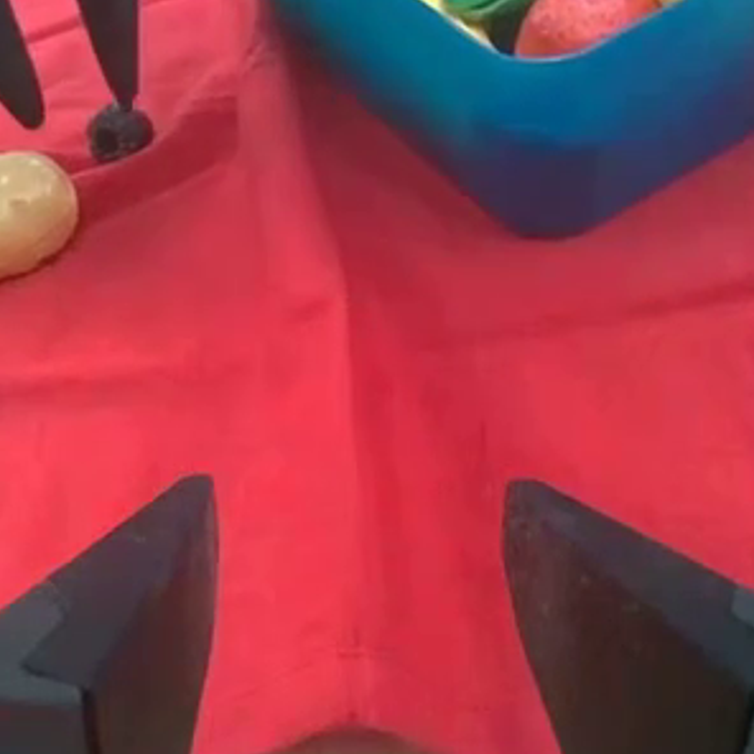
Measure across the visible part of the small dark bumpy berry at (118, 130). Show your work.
Real size ≈ 2.3 cm
Edges: (89, 142), (146, 119)
Size in pixels = √((146 - 89)² + (142 - 119)²) = 61 px
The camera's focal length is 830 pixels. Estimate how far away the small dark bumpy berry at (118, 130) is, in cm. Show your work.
Depth = focal length × real size / size in pixels = 830 × 2.3 / 61 = 31.3 cm
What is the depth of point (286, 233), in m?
0.267
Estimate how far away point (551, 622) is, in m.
0.090
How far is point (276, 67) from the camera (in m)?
0.321
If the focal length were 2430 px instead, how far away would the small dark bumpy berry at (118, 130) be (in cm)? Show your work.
Depth = focal length × real size / size in pixels = 2430 × 2.3 / 61 = 91.6 cm
